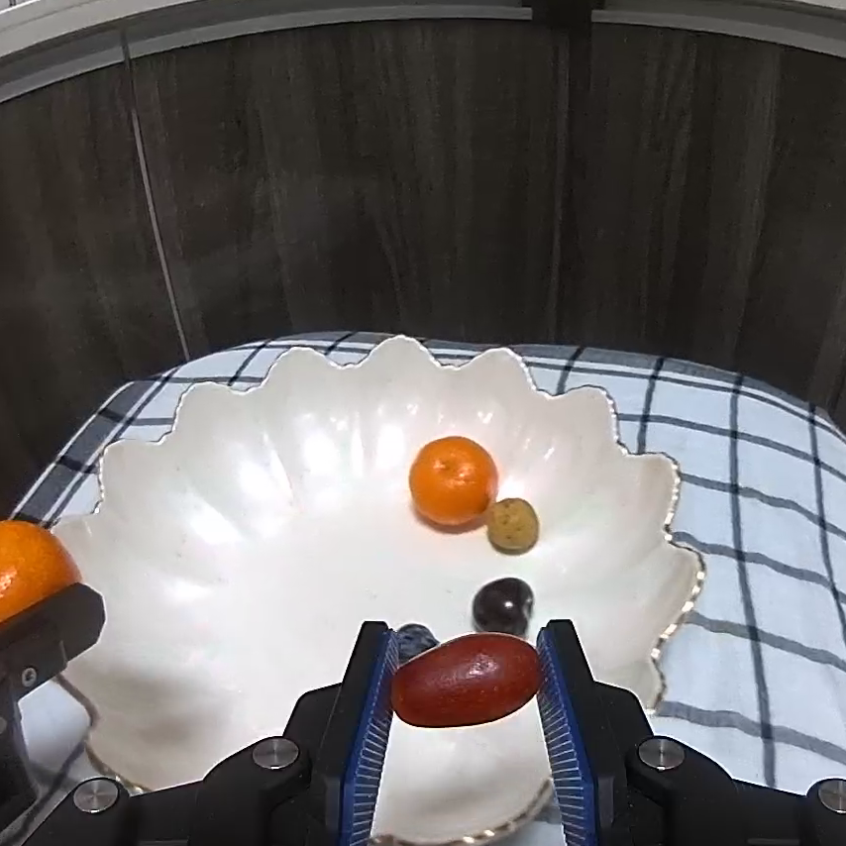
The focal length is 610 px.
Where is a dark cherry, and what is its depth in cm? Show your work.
Position in the image: (503, 606)
Opposite edges: (472, 600), (532, 609)
Size in pixels = sqrt((532 - 472)^2 + (609 - 600)^2) = 61 px
True size ≈ 2.6 cm
Distance = focal length * true size / size in pixels = 610 * 2.6 / 61 = 26.0 cm
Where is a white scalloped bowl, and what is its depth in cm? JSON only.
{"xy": [239, 544], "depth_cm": 31.5}
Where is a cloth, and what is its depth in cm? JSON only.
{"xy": [816, 656], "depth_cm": 25.2}
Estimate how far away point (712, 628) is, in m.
0.274
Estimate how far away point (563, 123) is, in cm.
59.6
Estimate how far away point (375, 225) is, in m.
0.567
